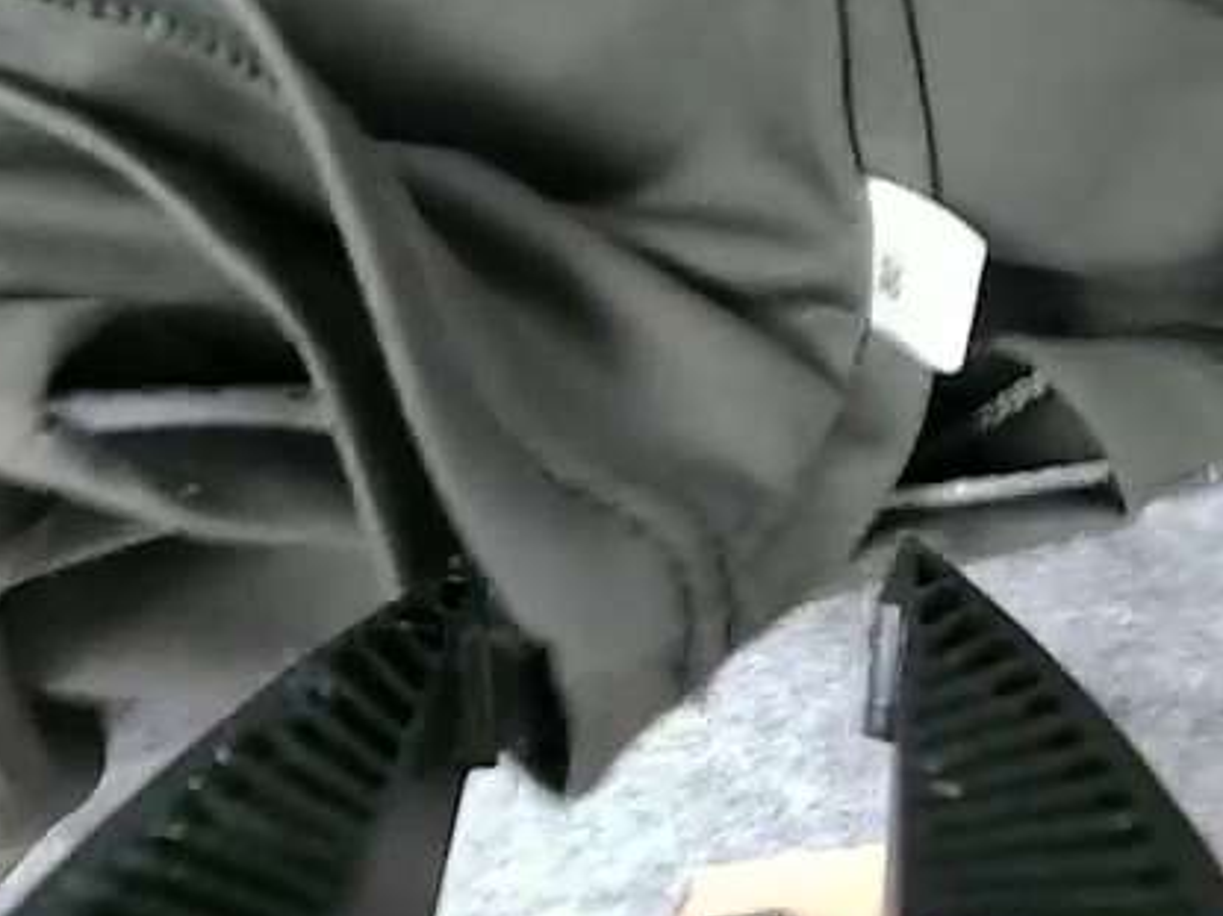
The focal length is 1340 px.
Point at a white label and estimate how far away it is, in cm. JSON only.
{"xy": [923, 275], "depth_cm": 15.9}
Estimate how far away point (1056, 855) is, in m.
0.086
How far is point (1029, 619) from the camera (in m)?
0.189
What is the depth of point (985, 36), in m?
0.157
